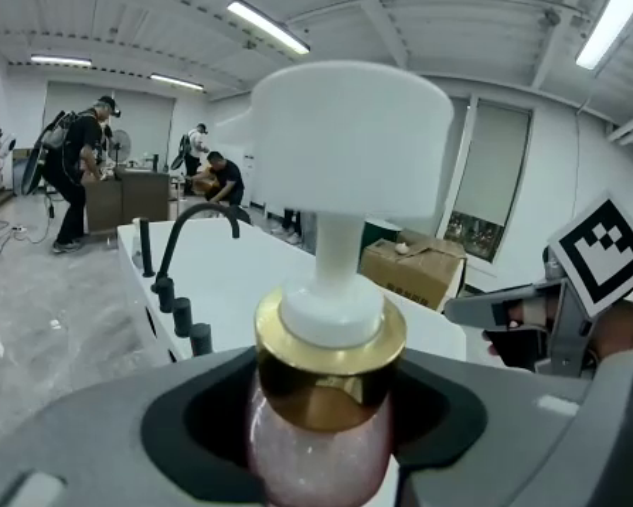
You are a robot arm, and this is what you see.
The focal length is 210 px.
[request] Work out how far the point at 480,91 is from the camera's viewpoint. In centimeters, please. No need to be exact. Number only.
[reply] 204
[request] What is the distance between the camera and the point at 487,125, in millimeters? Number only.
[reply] 2205
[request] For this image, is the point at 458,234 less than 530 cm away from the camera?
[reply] yes
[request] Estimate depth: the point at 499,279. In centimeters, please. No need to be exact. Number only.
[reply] 240
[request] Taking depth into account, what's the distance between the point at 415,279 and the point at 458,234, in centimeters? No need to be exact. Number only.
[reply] 172
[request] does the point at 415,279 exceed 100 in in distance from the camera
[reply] no
